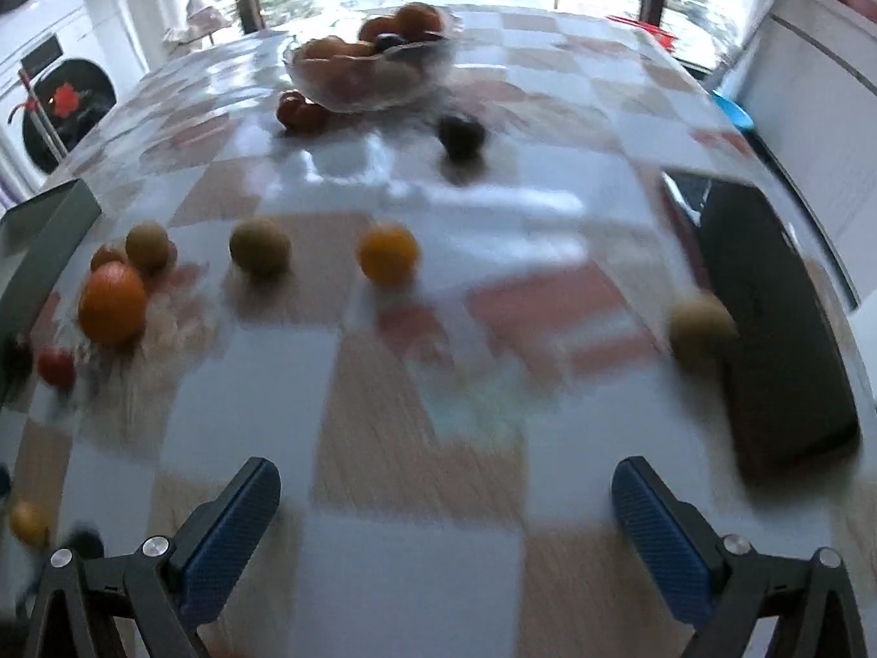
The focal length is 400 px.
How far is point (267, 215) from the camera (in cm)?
17.8
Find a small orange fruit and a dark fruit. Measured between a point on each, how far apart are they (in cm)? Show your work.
Small orange fruit: at (388, 252), depth ≈ 13.8 cm
Dark fruit: at (462, 136), depth ≈ 17.5 cm
Difference in the image plane ≈ 7.6 cm
Depth difference = 17.5 − 13.8 = 3.7 cm
Straight-line distance = √(difference in the image plane² + depth difference²) = √(7.6² + 3.7²) = 8.5 cm
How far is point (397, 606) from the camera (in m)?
0.097
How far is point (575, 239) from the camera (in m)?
0.160
